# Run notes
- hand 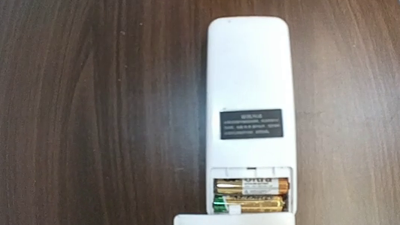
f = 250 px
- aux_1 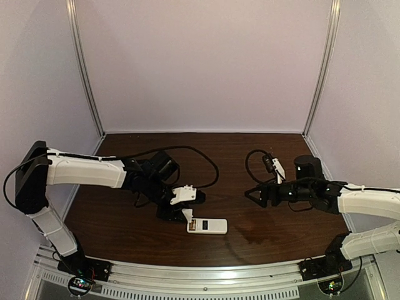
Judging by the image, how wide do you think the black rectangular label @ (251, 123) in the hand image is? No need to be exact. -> 17 millimeters
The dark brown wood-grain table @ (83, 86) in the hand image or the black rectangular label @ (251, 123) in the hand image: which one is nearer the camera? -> the black rectangular label
